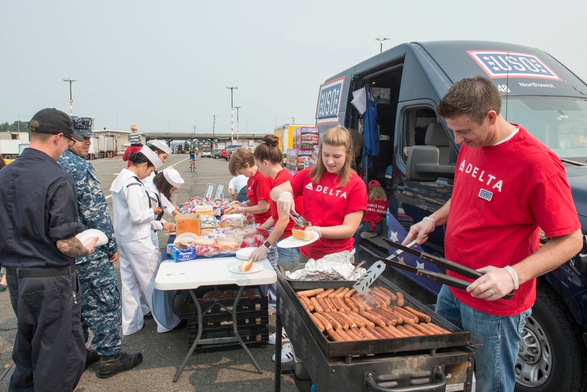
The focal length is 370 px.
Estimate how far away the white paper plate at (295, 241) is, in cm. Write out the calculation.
Opposite edges: (277, 246), (319, 235)
Actual span ~ 29.1 cm
Span in pixels = sqrt((319 - 277)**2 + (246 - 235)**2) = 43 px
Distance = focal length * actual span / span in pixels = 370 * 29.1 / 43 = 250.4 cm
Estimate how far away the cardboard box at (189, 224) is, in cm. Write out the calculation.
Opposite edges: (175, 224), (200, 224)
Actual span ~ 29.4 cm
Span in pixels = 200 - 175 = 25 px
Distance = focal length * actual span / span in pixels = 370 * 29.4 / 25 = 435.1 cm
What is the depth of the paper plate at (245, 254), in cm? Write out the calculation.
Opposite edges: (236, 251), (255, 249)
Actual span ~ 18.1 cm
Span in pixels = sqrt((255 - 236)**2 + (251 - 249)**2) = 19 px
Distance = focal length * actual span / span in pixels = 370 * 18.1 / 19 = 352.5 cm
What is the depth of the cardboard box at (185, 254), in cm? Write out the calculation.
Opposite edges: (171, 254), (196, 255)
Actual span ~ 24.0 cm
Span in pixels = sqrt((196 - 171)**2 + (255 - 254)**2) = 25 px
Distance = focal length * actual span / span in pixels = 370 * 24.0 / 25 = 355.2 cm
